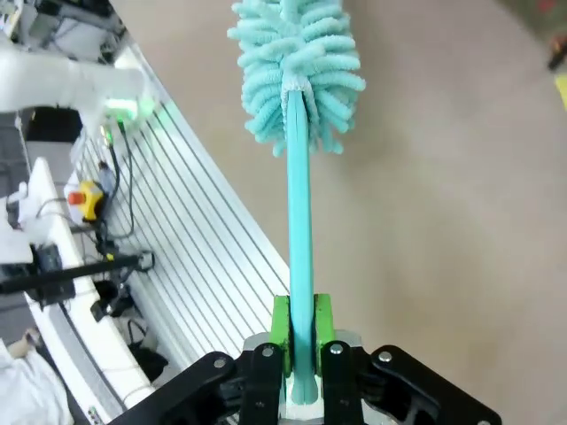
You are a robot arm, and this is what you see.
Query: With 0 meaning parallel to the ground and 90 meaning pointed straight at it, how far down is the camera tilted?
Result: ~64 degrees
